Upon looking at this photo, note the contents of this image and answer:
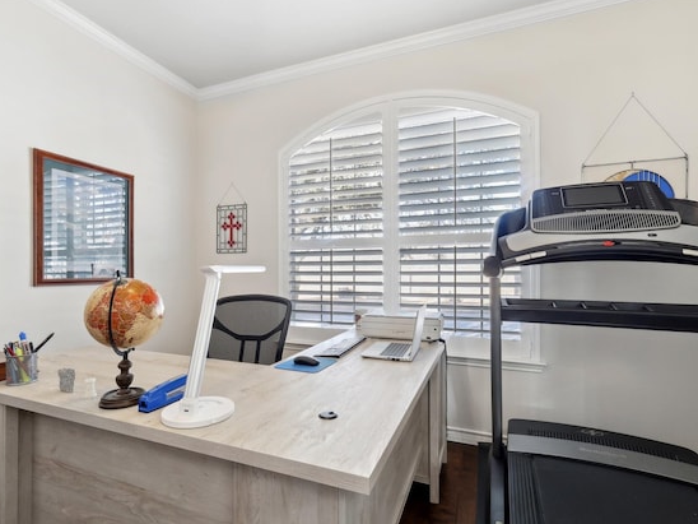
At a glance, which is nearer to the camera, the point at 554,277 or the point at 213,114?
the point at 554,277

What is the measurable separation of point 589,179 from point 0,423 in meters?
3.04

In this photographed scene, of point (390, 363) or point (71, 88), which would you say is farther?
point (71, 88)

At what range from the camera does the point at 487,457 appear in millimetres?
2279

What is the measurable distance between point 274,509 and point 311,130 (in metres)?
2.64

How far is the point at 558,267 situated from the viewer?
234 centimetres

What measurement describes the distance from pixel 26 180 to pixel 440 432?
269cm

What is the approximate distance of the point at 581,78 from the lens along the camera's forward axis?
234cm

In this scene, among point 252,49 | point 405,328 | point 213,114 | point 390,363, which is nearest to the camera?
point 390,363

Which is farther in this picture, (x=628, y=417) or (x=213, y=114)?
(x=213, y=114)

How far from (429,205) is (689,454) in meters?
1.81

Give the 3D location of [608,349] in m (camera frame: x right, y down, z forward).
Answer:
(1.51, 0.52, 2.26)

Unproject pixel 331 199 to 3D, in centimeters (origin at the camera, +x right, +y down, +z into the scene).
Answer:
(-14, -48, 290)

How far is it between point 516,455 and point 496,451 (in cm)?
15

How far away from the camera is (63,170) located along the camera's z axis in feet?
7.39

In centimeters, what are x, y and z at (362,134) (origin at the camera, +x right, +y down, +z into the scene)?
(9, -96, 284)

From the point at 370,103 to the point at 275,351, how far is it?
1.89 metres

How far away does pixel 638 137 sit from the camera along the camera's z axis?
222 cm

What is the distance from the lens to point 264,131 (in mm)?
3127

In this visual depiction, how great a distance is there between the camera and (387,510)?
1.39 meters

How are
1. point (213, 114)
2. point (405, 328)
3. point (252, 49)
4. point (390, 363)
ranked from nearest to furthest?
point (390, 363) → point (405, 328) → point (252, 49) → point (213, 114)

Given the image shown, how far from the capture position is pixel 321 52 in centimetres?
282

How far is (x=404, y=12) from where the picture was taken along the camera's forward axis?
240 centimetres
